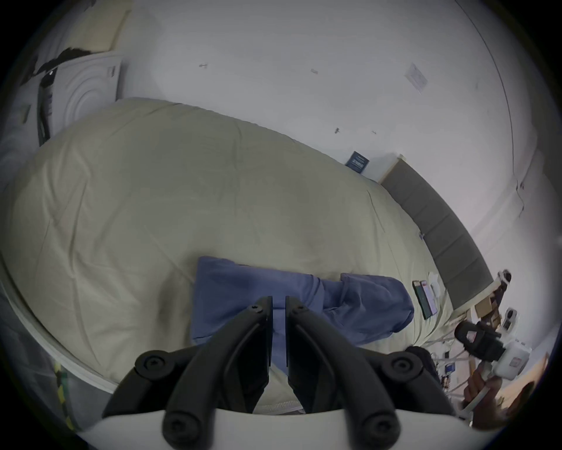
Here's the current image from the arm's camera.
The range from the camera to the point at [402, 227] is 32.8 inches.
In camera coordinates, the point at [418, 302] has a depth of 17.5 inches.
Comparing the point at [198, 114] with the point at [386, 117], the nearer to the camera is the point at [198, 114].
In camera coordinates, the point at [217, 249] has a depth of 10.2 inches.
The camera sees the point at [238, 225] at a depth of 12.3 inches.
